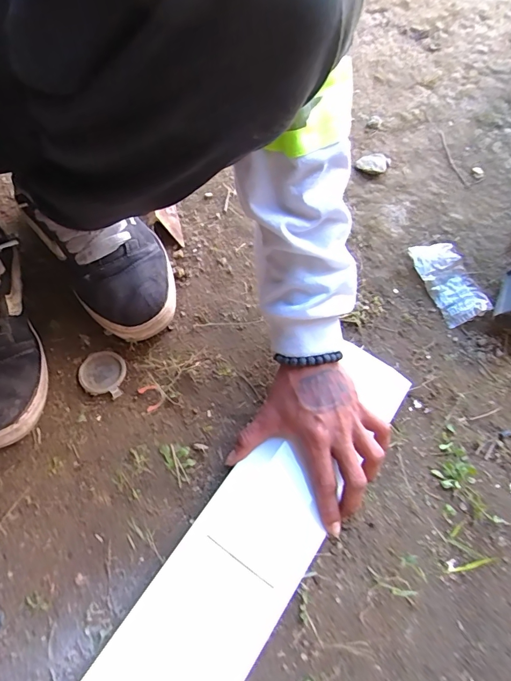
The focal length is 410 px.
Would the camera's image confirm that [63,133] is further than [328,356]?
No

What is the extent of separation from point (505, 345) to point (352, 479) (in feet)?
0.87

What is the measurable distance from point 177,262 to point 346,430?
28.5 cm

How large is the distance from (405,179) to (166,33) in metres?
0.49

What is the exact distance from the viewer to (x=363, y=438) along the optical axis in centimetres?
36.5

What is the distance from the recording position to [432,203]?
0.54 m

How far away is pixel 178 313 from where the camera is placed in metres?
0.47

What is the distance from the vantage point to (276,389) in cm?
38.4

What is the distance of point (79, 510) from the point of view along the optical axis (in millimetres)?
377

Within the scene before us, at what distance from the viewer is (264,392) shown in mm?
435

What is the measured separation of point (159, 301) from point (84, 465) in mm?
178

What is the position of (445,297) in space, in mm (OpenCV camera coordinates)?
(225, -51, 488)

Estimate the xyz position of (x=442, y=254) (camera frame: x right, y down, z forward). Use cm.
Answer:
(22.4, -10.4, 49.5)

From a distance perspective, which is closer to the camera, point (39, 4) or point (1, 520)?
point (39, 4)

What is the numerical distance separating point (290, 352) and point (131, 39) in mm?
269

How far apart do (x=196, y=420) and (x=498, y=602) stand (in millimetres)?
314

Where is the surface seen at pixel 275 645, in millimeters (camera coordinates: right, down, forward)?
(16, 249, 335)

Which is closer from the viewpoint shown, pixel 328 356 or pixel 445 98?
pixel 328 356

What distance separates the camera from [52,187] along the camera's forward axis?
354 millimetres

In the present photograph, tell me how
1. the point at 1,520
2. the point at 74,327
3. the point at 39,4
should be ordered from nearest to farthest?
the point at 39,4, the point at 1,520, the point at 74,327

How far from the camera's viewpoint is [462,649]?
0.34 meters

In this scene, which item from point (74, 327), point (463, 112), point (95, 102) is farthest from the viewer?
point (463, 112)

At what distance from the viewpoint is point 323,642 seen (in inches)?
13.12
